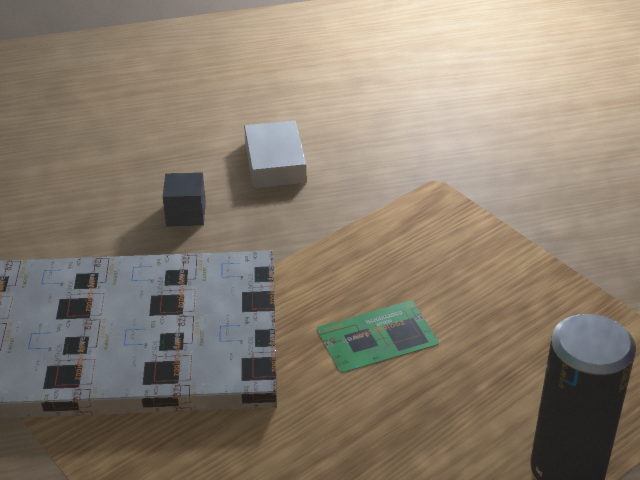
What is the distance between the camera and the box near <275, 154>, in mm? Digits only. 1076
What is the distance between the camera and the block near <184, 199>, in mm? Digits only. 1013
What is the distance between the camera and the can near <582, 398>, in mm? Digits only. 733
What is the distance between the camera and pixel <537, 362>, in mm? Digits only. 901
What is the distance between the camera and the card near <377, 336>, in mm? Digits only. 923
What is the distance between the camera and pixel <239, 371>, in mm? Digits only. 873
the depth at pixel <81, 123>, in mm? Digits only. 1157
